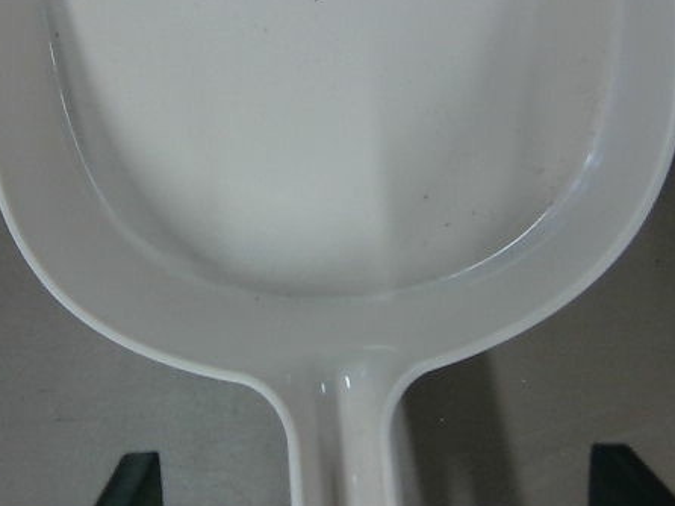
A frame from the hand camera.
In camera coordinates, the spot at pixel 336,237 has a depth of 25.5 cm.
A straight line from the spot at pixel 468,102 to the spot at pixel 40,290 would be 17.8 cm long.
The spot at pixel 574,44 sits 24.2 cm from the camera.
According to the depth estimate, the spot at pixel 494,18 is 24.6 cm from the camera.
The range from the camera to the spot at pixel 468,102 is 24.8 cm.
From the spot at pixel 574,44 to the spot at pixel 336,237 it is 10.6 cm.
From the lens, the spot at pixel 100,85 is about 26.3 cm away.
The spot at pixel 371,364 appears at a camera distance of 20.2 cm.
